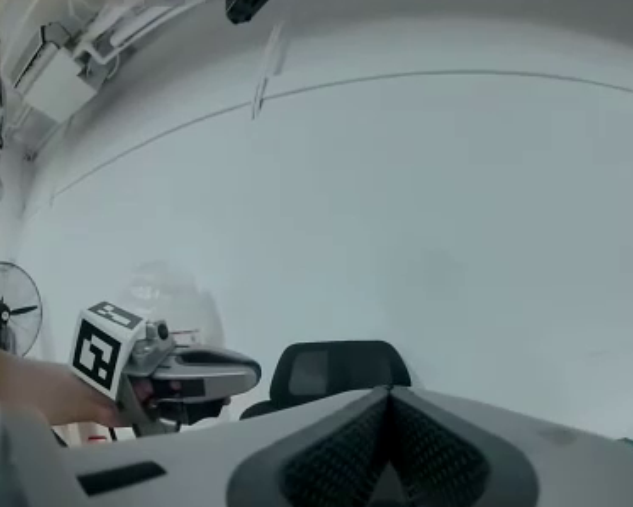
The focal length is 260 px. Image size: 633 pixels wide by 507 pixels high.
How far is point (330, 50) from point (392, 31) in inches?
13.03

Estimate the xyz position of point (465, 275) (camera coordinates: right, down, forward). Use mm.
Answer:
(444, 64, 678)

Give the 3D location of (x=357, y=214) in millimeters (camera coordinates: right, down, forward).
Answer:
(135, -134, 864)

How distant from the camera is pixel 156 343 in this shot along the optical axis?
27.4 centimetres

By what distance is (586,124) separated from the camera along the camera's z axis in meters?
0.590

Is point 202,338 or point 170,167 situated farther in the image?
point 170,167

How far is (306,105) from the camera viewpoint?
108.3 centimetres

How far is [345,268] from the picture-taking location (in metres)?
0.836

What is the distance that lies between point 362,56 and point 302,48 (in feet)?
1.241

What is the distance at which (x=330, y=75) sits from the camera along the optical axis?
108.9 cm

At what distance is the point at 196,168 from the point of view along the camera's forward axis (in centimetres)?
124.9

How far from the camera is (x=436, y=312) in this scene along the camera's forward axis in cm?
68.7

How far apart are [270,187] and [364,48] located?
82.9 cm

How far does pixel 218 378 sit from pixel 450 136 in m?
0.970

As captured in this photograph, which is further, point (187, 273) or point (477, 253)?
point (187, 273)

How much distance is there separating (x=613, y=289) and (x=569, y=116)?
705mm

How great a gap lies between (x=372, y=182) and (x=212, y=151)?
32.35 inches

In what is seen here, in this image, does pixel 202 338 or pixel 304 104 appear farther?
pixel 304 104

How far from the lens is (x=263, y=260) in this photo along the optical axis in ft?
3.172

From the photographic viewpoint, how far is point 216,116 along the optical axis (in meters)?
1.299

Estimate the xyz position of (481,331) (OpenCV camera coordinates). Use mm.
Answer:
(471, 231, 621)
